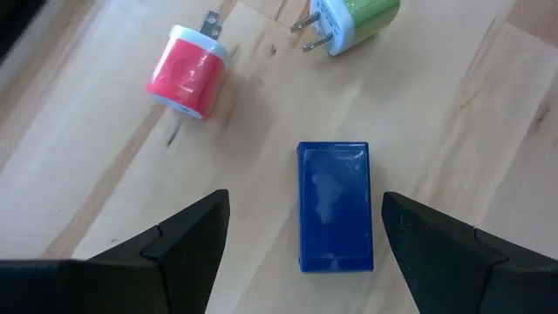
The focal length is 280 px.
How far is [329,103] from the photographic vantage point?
0.505 feet

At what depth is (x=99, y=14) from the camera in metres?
0.161

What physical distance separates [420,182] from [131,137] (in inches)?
6.20

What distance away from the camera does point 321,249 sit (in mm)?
126

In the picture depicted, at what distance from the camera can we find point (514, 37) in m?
0.157

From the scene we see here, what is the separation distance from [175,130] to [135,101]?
2.8cm

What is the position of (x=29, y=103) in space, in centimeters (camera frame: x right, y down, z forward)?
(-14.0, -3.1, 15.5)

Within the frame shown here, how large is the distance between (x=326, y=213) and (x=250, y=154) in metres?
0.051

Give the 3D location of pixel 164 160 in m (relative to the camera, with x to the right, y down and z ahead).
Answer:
(-0.062, 0.001, 0.151)

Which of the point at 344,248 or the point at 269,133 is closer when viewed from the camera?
the point at 344,248

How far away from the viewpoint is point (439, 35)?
0.518 ft

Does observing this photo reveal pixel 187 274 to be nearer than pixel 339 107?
Yes

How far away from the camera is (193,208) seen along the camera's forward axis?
8.7cm

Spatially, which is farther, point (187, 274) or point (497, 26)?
point (497, 26)

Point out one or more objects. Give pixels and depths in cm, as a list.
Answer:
- glossy blue rectangular block (336, 207): 12.7 cm
- rounded red plug (186, 71): 12.5 cm
- green plug (364, 17): 13.4 cm

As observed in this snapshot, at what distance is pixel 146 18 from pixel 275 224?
0.449 feet

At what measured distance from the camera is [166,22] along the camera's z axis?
0.160m

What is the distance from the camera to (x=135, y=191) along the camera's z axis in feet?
0.491
